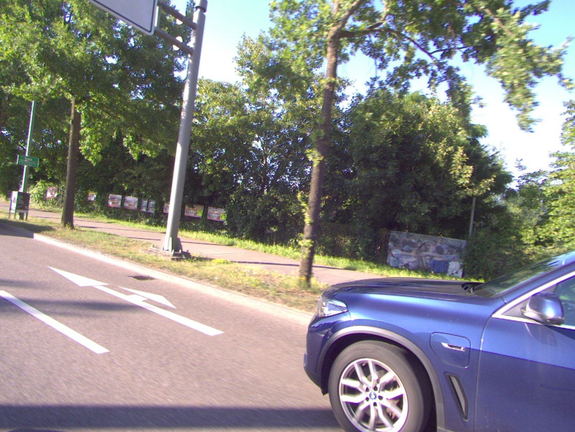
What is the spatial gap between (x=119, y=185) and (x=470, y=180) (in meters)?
22.0

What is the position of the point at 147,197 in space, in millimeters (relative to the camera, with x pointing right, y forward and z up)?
(-8500, 21749, 1096)

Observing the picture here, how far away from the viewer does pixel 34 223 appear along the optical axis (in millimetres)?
15212

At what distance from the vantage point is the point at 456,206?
52.1ft

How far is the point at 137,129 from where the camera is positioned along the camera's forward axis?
1420 centimetres

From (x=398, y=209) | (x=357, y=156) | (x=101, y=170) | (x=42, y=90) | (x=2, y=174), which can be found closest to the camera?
(x=42, y=90)

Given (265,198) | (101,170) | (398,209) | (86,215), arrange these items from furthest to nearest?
(101,170)
(86,215)
(265,198)
(398,209)

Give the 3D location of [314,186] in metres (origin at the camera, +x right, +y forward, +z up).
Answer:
(0.57, 7.42, 0.60)

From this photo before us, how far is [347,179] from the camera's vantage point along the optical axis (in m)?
17.1

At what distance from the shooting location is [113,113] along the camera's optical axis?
1434cm

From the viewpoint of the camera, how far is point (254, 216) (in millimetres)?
19498

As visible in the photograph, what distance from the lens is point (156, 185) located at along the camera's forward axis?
19953 millimetres

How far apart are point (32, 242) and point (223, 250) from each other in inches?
236

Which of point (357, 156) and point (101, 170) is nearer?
point (357, 156)

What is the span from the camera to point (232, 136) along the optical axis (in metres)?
17.2

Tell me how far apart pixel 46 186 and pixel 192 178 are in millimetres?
14198

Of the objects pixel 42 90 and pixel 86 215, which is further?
pixel 86 215

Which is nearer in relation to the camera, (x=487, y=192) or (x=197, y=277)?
(x=197, y=277)

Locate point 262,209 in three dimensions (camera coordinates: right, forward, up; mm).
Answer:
(-1236, 17464, 303)

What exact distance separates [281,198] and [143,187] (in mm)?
8962

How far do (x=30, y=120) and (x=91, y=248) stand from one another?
1427 centimetres

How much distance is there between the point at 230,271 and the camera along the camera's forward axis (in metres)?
8.91

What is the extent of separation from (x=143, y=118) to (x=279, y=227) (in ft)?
30.6
